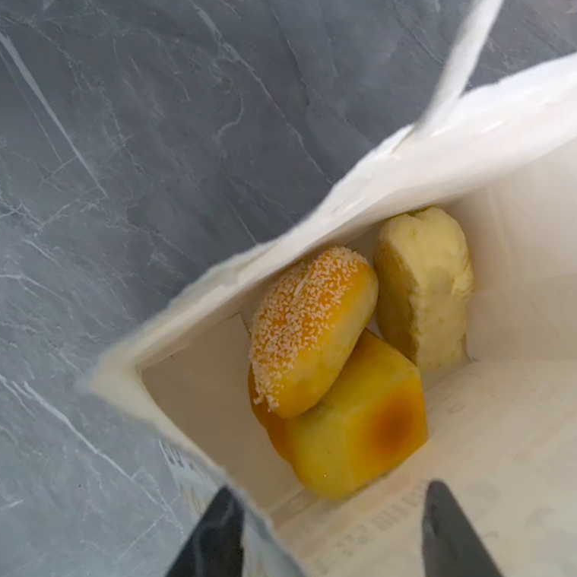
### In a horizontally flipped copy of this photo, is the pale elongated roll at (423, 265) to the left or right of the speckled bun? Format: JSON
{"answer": "left"}

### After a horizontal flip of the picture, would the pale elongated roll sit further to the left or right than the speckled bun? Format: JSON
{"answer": "left"}

